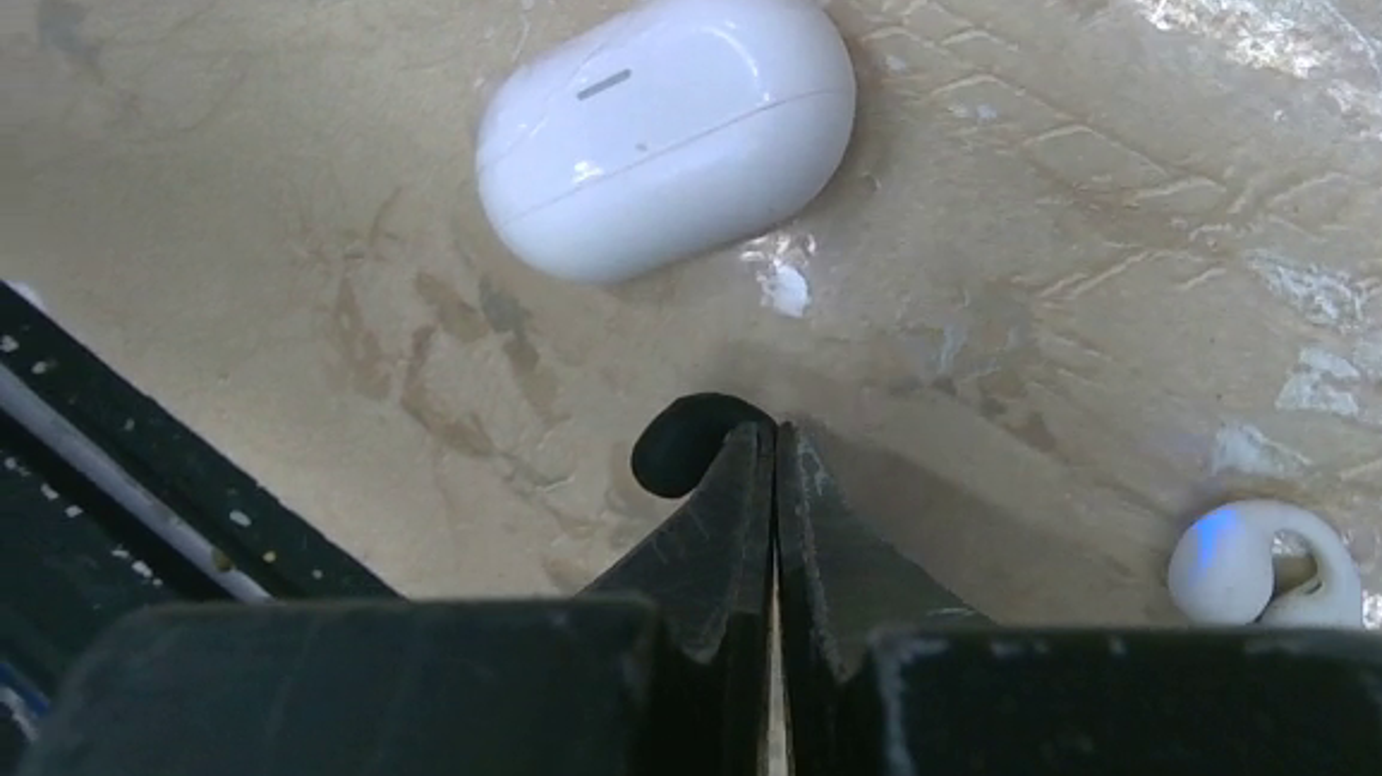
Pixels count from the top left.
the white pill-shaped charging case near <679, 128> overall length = 63 mm
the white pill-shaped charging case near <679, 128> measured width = 39 mm
